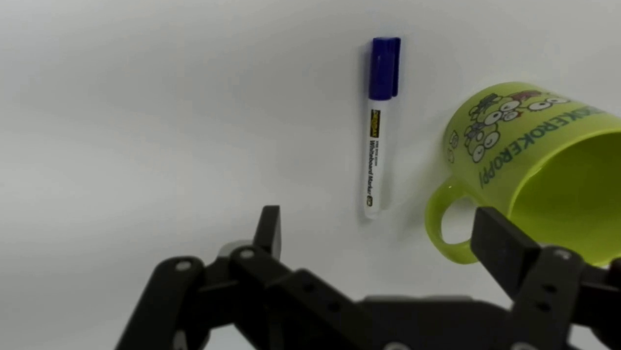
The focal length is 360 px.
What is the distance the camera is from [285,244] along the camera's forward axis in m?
0.30

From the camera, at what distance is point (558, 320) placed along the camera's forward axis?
0.08 meters

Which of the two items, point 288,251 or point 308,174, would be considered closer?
point 308,174

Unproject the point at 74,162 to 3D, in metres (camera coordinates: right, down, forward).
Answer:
(-0.174, -0.009, 0.265)

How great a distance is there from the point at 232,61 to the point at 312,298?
18.8cm

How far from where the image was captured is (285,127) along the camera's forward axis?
0.26m

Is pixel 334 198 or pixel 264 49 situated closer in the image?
pixel 264 49

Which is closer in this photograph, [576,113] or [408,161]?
[576,113]

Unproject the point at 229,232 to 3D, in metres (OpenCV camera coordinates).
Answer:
(-0.067, 0.047, 0.296)

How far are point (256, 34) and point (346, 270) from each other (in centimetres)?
20.6

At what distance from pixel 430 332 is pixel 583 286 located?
0.06 metres

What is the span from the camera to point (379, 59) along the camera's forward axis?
225 mm

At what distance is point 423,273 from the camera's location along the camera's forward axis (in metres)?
0.32

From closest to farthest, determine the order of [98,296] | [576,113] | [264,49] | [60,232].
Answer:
[576,113] → [264,49] → [60,232] → [98,296]

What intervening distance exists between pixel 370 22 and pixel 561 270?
0.584 feet

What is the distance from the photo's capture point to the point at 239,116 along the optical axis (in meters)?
0.25

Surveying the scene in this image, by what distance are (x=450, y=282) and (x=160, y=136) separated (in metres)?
0.28

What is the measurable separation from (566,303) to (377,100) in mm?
170

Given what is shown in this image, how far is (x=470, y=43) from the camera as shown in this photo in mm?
234

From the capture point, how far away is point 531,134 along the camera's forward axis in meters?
0.18

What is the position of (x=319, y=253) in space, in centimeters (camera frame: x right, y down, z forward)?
(0.8, 6.7, 30.8)

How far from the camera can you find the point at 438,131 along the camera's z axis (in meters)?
0.26

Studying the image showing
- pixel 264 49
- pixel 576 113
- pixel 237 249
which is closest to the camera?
pixel 237 249
